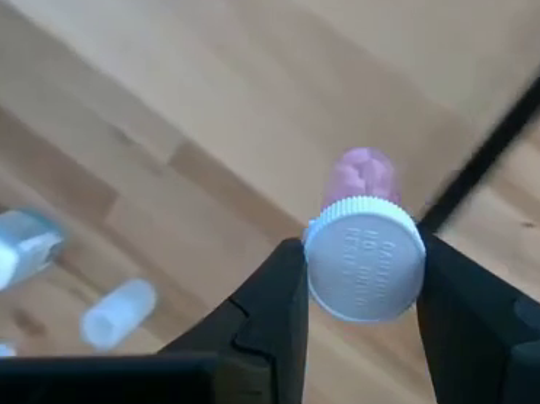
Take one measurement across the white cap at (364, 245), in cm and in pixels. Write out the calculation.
Real size ~ 2.7 cm
Edges: (364, 196), (364, 321)
Size in the image = 321 - 196 = 125 px
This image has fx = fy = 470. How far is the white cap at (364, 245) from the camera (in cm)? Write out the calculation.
Distance = focal length * real size / size in the image = 470 * 2.7 / 125 = 10.2 cm
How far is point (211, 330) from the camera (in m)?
0.064
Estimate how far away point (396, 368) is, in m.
0.395
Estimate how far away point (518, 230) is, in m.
0.361
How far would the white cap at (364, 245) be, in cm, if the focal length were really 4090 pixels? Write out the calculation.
Distance = focal length * real size / size in the image = 4090 * 2.7 / 125 = 88.3 cm
